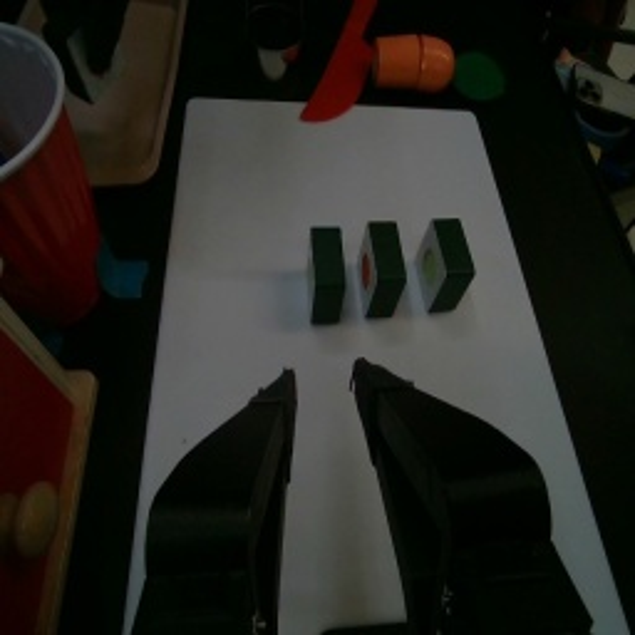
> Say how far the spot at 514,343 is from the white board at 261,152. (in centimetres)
Approx. 23.9cm.
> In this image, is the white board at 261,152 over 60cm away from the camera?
No.
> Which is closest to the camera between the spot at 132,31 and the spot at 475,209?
The spot at 475,209.
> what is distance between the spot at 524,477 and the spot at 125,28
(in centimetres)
Approx. 47.9cm.
